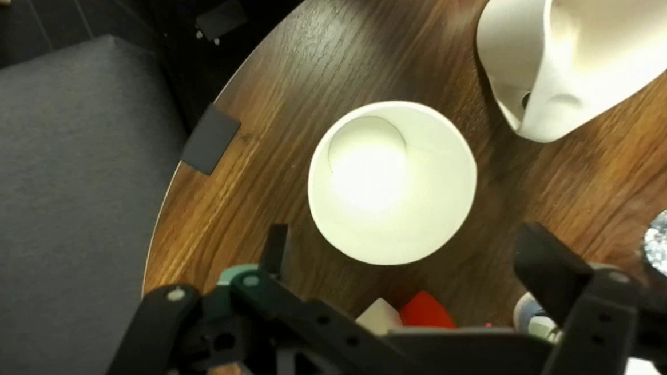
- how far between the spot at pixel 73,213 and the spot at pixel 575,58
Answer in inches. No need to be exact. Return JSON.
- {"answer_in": 40}
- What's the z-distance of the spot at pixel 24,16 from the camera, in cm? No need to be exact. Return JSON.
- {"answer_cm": 121}
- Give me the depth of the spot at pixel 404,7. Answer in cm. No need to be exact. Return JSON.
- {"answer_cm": 31}
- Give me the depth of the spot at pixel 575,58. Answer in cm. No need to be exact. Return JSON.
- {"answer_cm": 30}
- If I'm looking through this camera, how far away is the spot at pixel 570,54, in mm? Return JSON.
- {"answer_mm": 302}
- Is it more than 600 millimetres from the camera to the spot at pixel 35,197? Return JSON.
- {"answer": true}
